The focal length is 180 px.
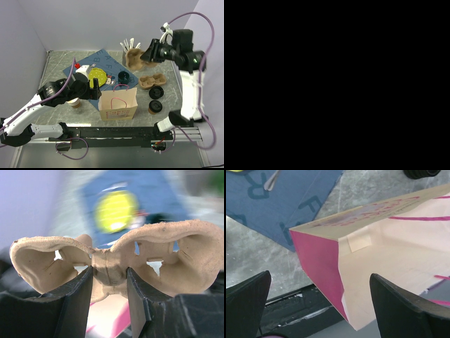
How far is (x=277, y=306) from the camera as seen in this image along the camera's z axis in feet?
1.39

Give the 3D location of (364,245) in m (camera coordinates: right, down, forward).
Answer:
(0.073, -0.024, 0.499)

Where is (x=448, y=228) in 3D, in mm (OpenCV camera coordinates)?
(167, -39, 278)

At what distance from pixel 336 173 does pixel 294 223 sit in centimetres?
17.0

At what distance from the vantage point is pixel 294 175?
409 mm

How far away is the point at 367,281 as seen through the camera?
0.990 ft

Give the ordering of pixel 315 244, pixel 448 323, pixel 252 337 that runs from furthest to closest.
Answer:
pixel 315 244 → pixel 252 337 → pixel 448 323

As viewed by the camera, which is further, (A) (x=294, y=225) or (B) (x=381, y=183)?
(B) (x=381, y=183)

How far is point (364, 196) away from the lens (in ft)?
1.61

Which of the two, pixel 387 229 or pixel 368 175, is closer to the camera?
pixel 387 229

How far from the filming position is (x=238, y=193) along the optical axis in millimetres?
368

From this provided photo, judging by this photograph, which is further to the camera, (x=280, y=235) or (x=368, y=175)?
(x=368, y=175)

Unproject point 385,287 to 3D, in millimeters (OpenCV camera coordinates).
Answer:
(30, 21, 112)

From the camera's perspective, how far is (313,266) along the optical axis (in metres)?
0.29

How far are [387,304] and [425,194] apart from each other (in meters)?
0.21

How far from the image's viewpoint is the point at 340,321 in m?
0.49

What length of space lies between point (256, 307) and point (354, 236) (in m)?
0.39

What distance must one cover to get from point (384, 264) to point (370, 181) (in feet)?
0.87

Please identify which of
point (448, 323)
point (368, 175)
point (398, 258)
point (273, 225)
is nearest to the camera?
point (448, 323)

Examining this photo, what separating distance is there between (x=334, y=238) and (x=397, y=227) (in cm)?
24.3

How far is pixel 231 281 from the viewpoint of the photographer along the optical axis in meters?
0.38

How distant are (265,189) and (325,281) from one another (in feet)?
0.90

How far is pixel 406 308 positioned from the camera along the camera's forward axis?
0.08 metres
